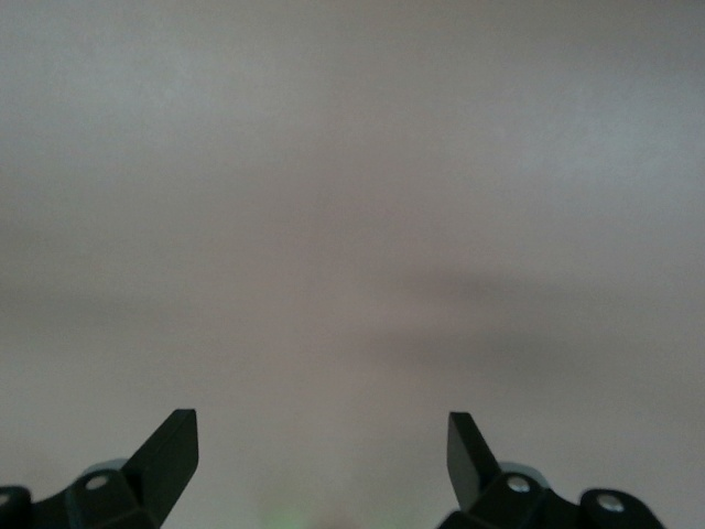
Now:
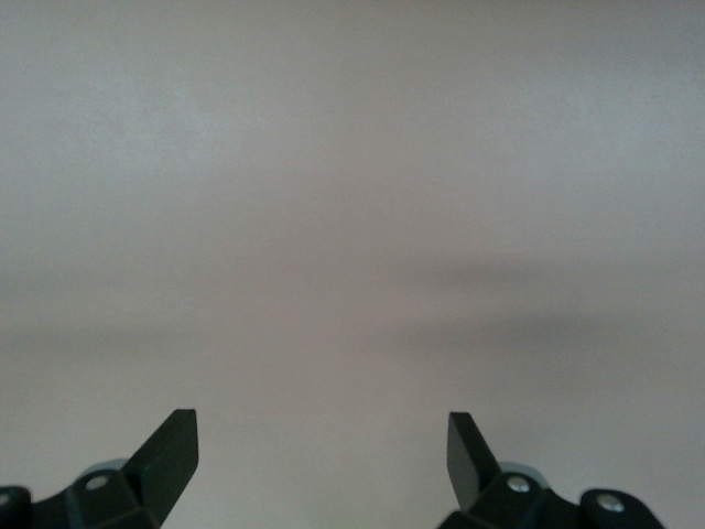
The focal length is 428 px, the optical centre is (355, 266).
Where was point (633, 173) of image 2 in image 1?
[622, 175]
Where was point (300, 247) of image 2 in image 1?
[273, 209]
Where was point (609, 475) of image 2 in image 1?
[560, 477]
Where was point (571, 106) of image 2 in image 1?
[569, 97]
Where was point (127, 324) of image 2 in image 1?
[81, 270]
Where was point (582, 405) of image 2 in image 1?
[542, 404]
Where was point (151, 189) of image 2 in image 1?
[121, 127]
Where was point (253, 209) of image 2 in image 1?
[229, 164]
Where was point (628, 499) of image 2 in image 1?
on the gripper
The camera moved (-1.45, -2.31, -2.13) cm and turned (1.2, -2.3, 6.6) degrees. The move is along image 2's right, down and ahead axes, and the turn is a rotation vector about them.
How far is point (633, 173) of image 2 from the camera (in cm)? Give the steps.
Same point in image 1: (622, 175)
Lens distortion: small
With the camera's turn undone = (622, 175) rotated by (-1.2, 2.3, -6.6) degrees = (633, 150)
Disparity in y = 150 - 173 = -23 px
Pixels from centre = 150 - 266 = -116 px
Depth = (focal length * move down - pixels from centre * move ahead) / disparity = (428 * (-2.31) - (-116) * (-2.13)) / (-23) = (-988.68 - 247.08) / (-23) = -1235.76 / (-23) = 53.7 cm
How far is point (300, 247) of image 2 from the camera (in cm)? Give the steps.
Same point in image 1: (273, 209)
Lens distortion: small
With the camera's turn undone = (273, 209) rotated by (-1.2, 2.3, -6.6) degrees = (285, 227)
Disparity in y = 227 - 247 = -20 px
Pixels from centre = 227 - 266 = -39 px
Depth = (focal length * move down - pixels from centre * move ahead) / disparity = (428 * (-2.31) - (-39) * (-2.13)) / (-20) = (-988.68 - 83.07) / (-20) = -1071.75 / (-20) = 53.6 cm
